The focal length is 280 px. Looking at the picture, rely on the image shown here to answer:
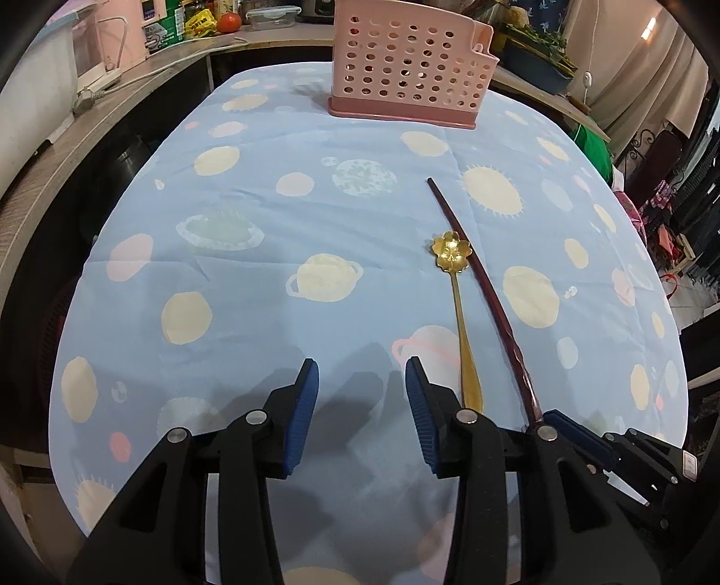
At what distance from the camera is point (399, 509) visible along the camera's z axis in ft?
0.344

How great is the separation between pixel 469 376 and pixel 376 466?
0.228 ft

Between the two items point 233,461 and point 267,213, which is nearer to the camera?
point 233,461

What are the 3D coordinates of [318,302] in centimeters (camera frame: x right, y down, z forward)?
(-2.4, 0.6, 15.4)

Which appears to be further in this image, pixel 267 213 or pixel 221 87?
pixel 221 87

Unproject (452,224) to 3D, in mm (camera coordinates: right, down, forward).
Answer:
(67, -50, 193)

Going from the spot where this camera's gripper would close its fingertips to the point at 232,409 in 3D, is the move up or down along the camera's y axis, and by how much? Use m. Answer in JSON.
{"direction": "down", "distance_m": 0.025}

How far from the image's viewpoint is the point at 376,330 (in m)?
0.150

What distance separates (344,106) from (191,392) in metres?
0.297

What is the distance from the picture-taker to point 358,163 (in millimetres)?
217

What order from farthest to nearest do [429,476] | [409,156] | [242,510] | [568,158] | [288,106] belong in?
[568,158] > [288,106] > [409,156] > [429,476] > [242,510]

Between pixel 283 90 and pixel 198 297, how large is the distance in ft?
1.042

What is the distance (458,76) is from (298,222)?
24.2cm

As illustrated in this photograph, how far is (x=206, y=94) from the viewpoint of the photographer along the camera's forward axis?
0.431m

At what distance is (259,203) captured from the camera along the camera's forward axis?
0.185 meters

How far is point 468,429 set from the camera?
6.9 centimetres

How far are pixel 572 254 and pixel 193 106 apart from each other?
0.724 m

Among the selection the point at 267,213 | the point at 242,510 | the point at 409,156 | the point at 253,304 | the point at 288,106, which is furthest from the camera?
the point at 288,106

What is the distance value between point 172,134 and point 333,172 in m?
0.227

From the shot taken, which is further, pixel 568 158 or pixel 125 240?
pixel 568 158

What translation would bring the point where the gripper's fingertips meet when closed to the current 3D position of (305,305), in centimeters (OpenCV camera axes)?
(-3.1, -2.7, 2.2)

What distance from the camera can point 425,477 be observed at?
0.374 ft

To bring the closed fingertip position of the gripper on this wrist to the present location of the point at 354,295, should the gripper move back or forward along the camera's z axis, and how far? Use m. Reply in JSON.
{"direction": "forward", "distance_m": 0.028}

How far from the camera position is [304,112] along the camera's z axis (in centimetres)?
25.9

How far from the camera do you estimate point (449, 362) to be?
0.145 meters

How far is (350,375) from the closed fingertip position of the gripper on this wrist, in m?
0.011

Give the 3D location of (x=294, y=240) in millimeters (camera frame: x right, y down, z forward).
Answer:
(-42, -33, 172)
